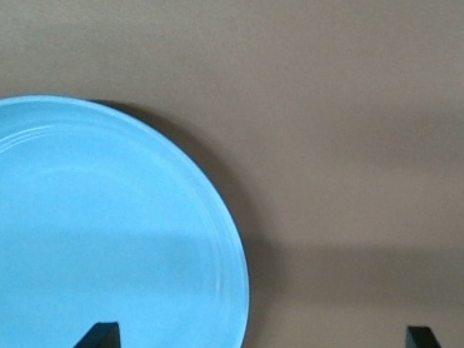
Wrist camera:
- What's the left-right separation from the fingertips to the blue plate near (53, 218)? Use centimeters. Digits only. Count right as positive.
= -12
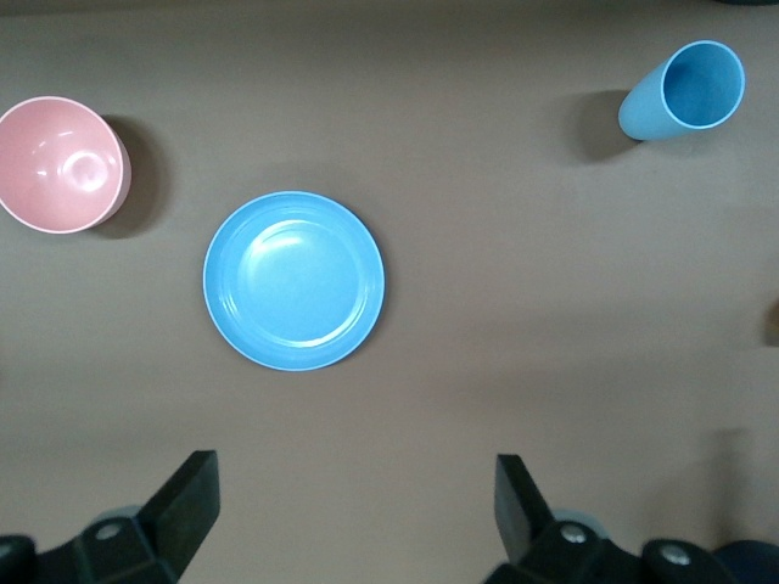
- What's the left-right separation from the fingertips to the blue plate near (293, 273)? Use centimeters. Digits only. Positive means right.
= -10
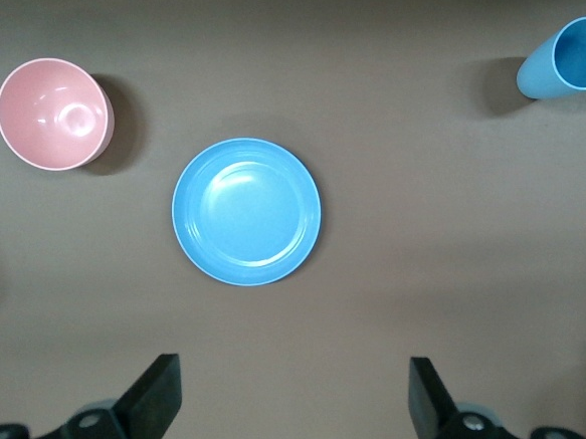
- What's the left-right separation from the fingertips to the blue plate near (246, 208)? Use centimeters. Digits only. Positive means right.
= -9
